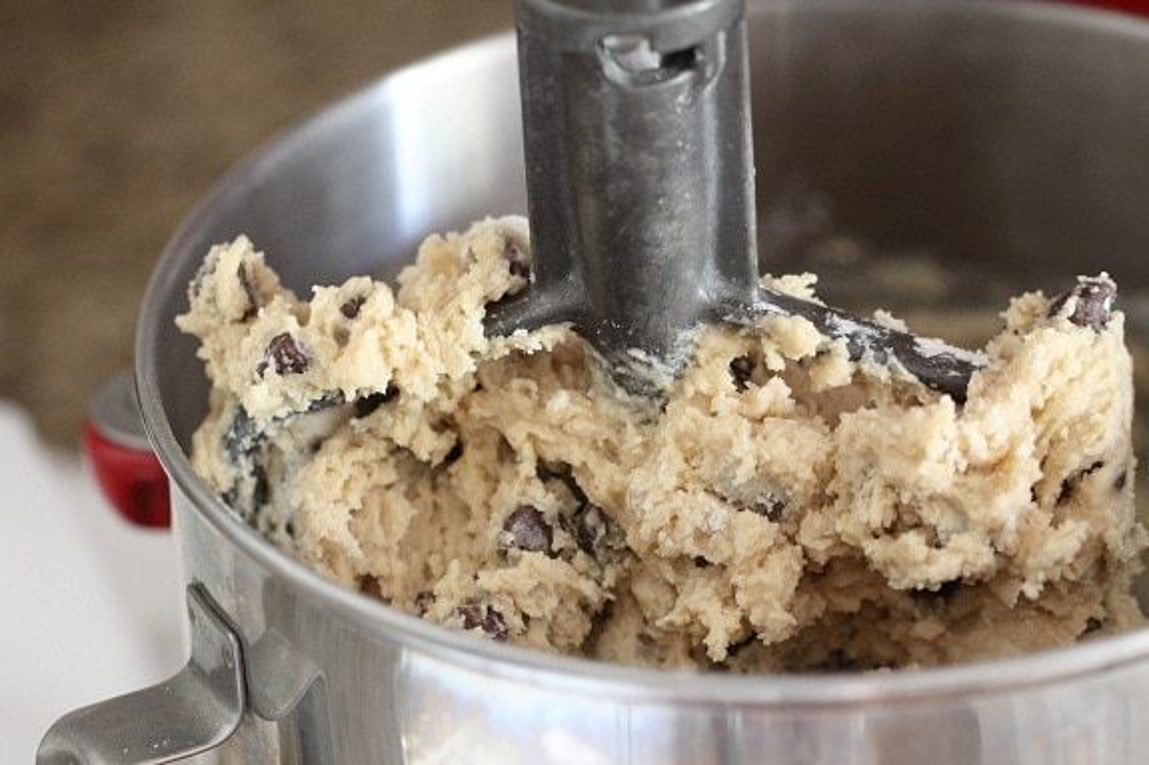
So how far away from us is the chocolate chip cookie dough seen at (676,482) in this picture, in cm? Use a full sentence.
The distance between the lens and the chocolate chip cookie dough seen at (676,482) is 46.0 cm.
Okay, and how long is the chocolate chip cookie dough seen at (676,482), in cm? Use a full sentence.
Along its longest axis, the chocolate chip cookie dough seen at (676,482) measures 17.5 cm.
